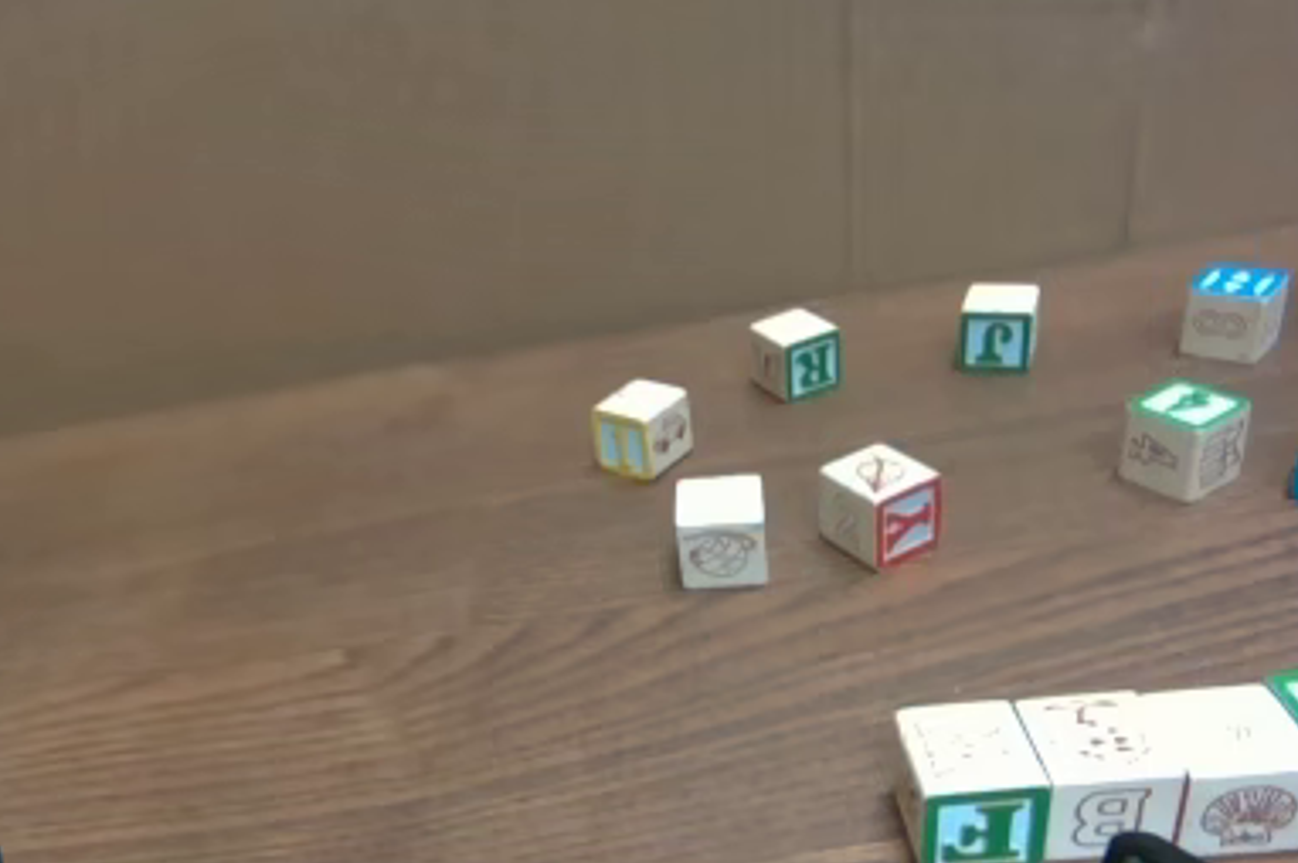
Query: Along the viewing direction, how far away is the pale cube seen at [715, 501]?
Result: It's about 0.393 meters away.
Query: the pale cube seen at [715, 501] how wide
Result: My estimate is 0.029 meters.
